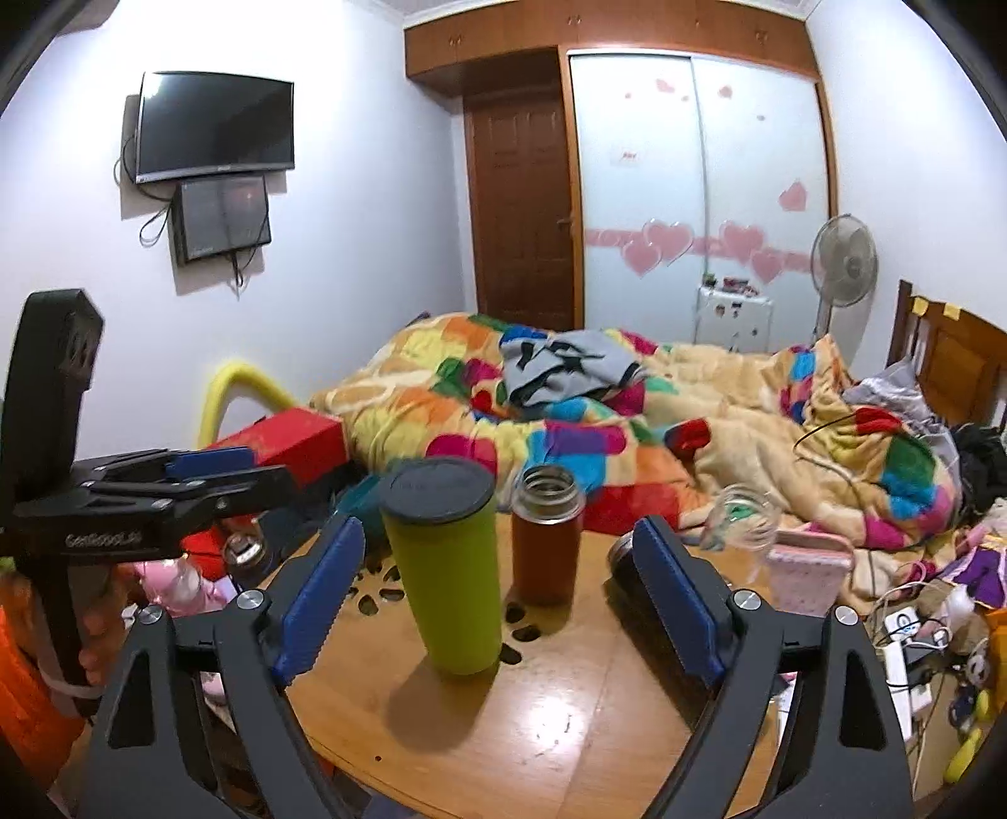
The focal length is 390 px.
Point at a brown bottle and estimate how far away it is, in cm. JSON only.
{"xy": [547, 510], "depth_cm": 28.5}
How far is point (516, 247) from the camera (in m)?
2.71
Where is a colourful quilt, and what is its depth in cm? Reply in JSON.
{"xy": [711, 419], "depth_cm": 63.6}
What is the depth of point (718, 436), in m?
0.60
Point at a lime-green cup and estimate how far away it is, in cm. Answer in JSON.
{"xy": [438, 510], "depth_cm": 19.0}
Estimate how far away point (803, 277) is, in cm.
154.0
